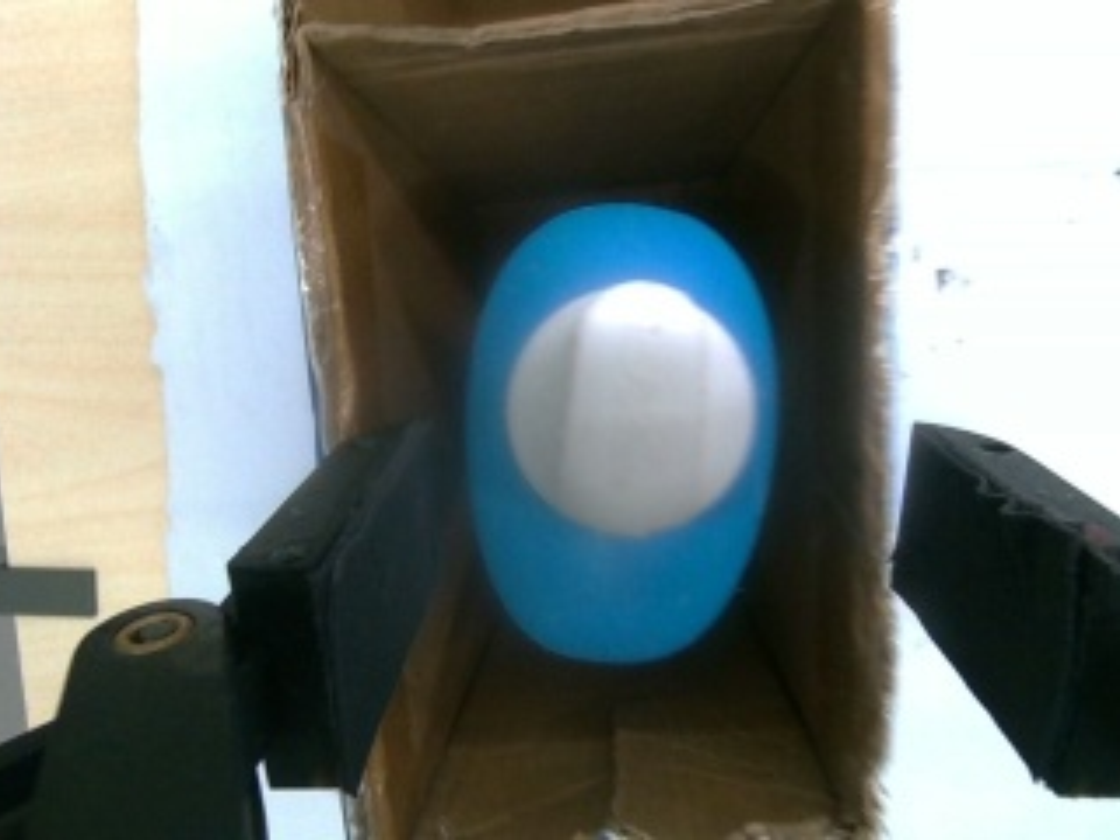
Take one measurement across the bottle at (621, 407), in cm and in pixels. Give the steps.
Physical size ≈ 7.9 cm
Opposite edges: (621, 204), (621, 663)
Apparent size = 663 - 204 = 459 px
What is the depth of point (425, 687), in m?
0.168
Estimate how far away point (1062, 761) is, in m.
0.073
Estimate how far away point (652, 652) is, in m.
0.136
